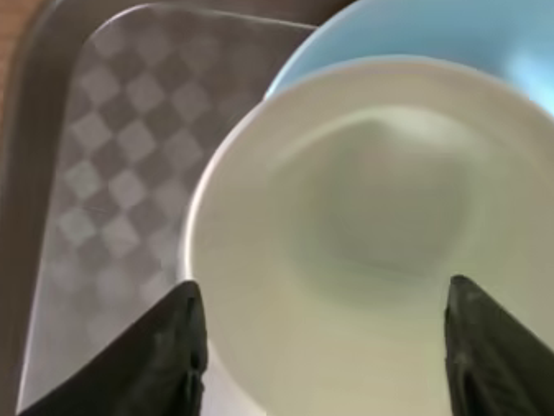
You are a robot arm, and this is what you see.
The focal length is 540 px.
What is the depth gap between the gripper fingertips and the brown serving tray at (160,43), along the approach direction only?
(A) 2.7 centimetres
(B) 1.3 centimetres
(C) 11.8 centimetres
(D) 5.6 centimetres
C
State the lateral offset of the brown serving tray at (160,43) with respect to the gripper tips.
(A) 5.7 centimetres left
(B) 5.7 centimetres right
A
